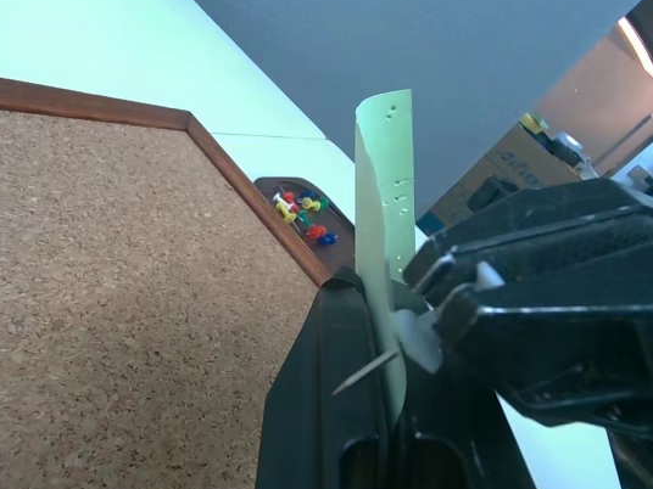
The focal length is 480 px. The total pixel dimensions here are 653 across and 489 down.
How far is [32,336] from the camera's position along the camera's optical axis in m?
0.125

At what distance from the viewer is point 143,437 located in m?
0.126

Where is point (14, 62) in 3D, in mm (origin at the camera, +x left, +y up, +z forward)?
(148, 87, 222)

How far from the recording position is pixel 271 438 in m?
0.059

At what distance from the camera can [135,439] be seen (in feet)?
0.407

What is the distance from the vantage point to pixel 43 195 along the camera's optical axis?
0.164 metres

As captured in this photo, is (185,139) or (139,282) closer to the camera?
(139,282)

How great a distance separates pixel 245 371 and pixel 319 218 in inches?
6.63

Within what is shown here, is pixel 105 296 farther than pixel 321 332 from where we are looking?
Yes

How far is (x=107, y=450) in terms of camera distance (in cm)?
11.7

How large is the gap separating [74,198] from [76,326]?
59mm

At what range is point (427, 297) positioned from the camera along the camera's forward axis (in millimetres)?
54

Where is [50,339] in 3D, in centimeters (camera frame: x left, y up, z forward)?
(7.5, -2.6, 12.7)

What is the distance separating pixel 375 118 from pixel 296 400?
4.8 cm

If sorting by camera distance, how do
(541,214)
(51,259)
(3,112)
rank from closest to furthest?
(541,214) < (51,259) < (3,112)

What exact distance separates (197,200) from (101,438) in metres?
0.133

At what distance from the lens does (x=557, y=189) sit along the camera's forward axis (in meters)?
0.061

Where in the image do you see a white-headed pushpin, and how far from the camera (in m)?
[414, 342], 0.068 m
